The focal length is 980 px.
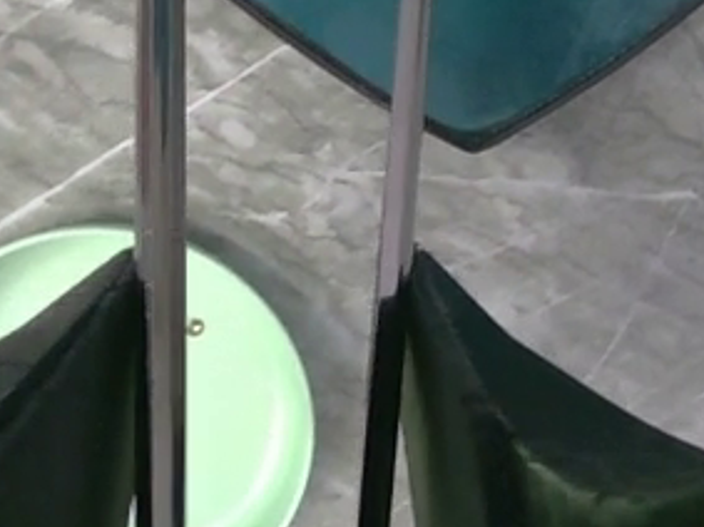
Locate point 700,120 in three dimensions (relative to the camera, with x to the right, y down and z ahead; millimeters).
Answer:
(86, -36, 244)

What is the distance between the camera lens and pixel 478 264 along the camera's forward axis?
26.8cm

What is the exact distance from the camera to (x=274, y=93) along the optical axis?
247 mm

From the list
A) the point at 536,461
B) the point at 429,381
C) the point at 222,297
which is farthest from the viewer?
the point at 222,297

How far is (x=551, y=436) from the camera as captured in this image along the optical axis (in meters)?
0.082

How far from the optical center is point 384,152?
0.830 ft

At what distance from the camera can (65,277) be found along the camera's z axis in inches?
10.33

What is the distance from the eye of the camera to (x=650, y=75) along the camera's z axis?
239mm

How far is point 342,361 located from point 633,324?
3.20 inches

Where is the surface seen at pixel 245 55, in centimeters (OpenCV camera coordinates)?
(-2.7, -5.3, 24.3)

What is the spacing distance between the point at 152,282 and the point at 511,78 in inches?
4.66

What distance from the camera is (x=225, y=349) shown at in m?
0.278

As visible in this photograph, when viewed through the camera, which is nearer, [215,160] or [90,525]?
[90,525]

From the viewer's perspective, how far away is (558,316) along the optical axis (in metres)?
0.274

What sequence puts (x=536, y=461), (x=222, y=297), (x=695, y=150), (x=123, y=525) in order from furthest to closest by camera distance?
(x=222, y=297) → (x=695, y=150) → (x=123, y=525) → (x=536, y=461)

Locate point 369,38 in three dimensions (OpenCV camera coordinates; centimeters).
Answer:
(0.4, -5.1, 21.9)

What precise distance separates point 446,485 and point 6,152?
20.3 centimetres

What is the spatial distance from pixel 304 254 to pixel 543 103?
8.1 cm

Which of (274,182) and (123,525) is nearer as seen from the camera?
(123,525)

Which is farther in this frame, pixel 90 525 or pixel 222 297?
pixel 222 297

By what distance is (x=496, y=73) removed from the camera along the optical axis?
8.65 inches

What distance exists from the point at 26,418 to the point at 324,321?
0.639 feet

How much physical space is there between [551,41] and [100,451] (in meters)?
0.146
